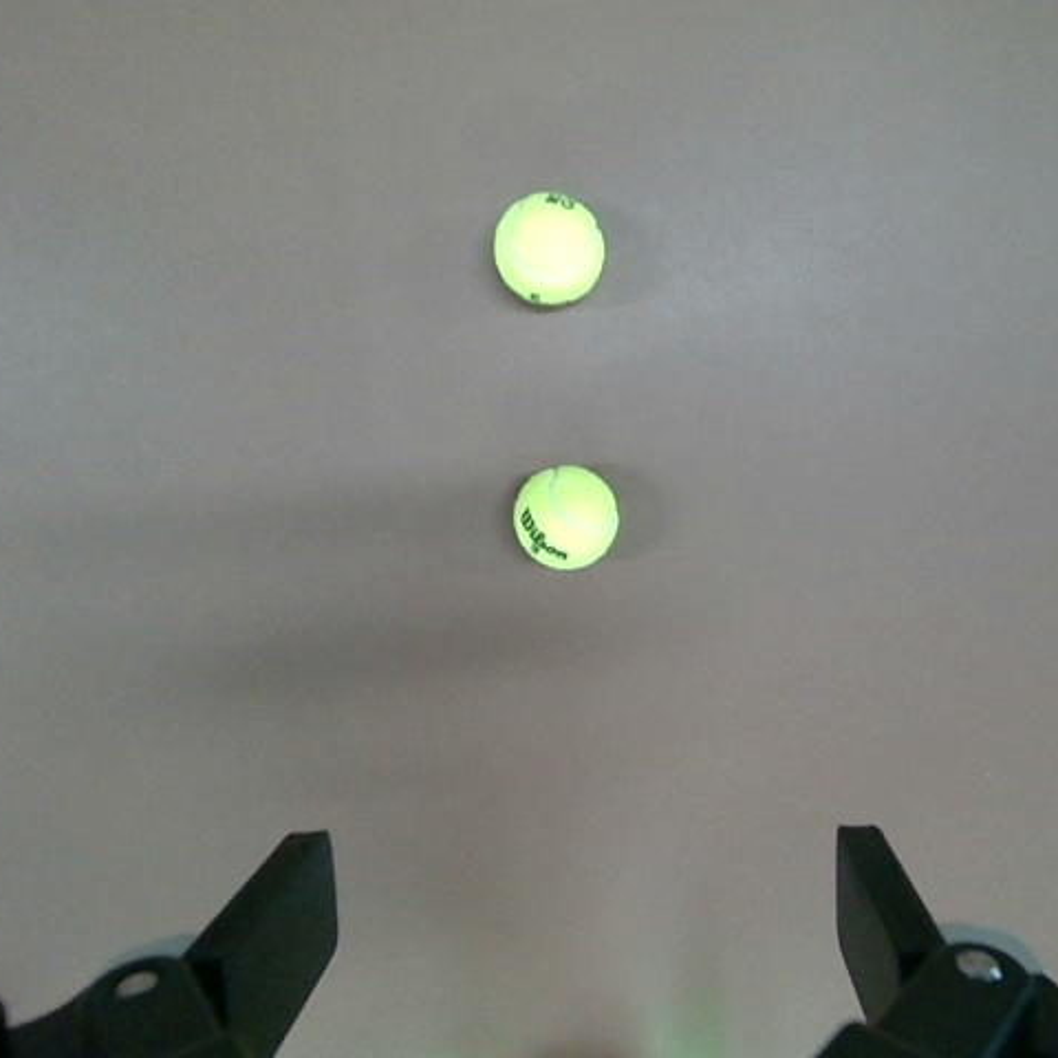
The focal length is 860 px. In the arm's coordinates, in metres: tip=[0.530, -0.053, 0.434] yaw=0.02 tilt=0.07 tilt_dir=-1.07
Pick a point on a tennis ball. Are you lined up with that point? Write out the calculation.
Tennis ball: at (565, 508)
Where the gripper would land: (598, 519)
Error right in the picture ~ -0.021 m
Error up in the picture ~ 0.008 m
Picture right, in the arm's axes = (cos(yaw), sin(yaw)) = (cos(0.02), sin(0.02)) = (1.000, 0.020)
Picture up, in the arm's axes = (-sin(yaw), cos(yaw)) = (-0.020, 1.000)
Move = error right * picture right + error up * picture up = -0.021 * (1.000, 0.020) + 0.008 * (-0.020, 1.000) = (-0.021, 0.008) m
Target = tip + move = (0.530, -0.053) + (-0.021, 0.008) = (0.509, -0.045) m
Length of the move = sqrt((-0.021)**2 + 0.008**2) = 0.022 m
Lined up (within 0.02 m)? 0.022 >= 0.02, so no
